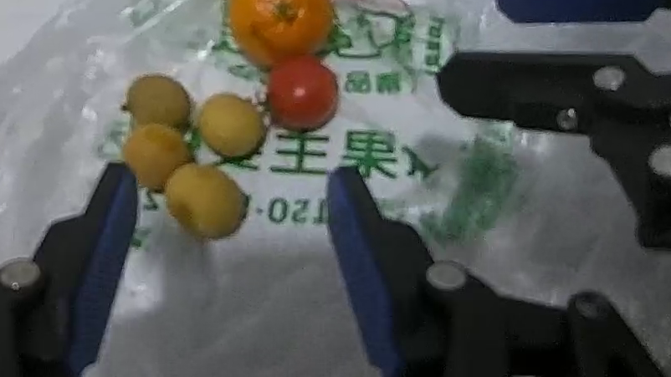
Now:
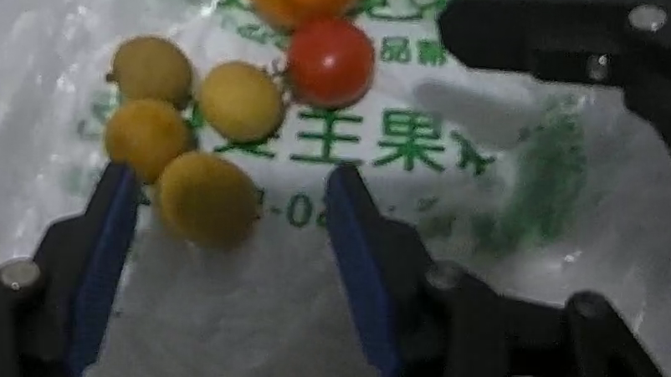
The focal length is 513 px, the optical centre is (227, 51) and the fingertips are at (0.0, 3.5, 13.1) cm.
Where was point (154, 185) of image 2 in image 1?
[162, 192]
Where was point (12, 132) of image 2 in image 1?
[45, 151]
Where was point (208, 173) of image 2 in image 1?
[204, 182]
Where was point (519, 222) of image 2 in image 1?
[458, 216]
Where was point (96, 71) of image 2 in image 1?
[113, 102]
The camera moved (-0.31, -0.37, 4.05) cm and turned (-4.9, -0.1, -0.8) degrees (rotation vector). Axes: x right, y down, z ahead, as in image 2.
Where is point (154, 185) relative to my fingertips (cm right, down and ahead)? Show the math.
Same point in image 1: (162, 192)
Lens distortion: small
With the camera's turn undone = (162, 192) rotated by (4.9, 0.1, 0.8) degrees = (163, 145)
Disparity in y = 145 - 185 = -40 px
Pixels from centre = 145 - 51 = 94 px
Depth = (focal length · move down - pixels from centre · move ahead) / disparity = (513 · (-0.37) - 94 · 4.05) / (-40) = (-189.81 - 380.7) / (-40) = -570.51 / (-40) = 14.3 cm
Right of the camera = (x - centre x) · depth / focal length = (154 - 227) · 14.3 / 513 = -2.0 cm
Down from the camera = (y - centre y) · depth / focal length = (185 - 51) · 14.3 / 513 = 3.7 cm
From the fingertips = (right, down, depth) - fingertips = (-2.0, 3.7, 14.3) - (0.0, 3.5, 13.1) = (-2.0, 0.2, 1.2) cm
Would closing now pinch that exact spot? maybe
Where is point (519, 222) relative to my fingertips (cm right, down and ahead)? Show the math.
Same point in image 1: (458, 216)
Lens distortion: too large to triangulate
Depth by eye ≈ 12.4 cm
Right of the camera ≈ 8.4 cm
Down from the camera ≈ 4.9 cm
From the fingertips = (right, down, depth) - fingertips = (8.4, 4.9, 12.4) - (0.0, 3.5, 13.1) = (8.4, 1.4, -0.7) cm
Would closing now pinch that exact spot? no
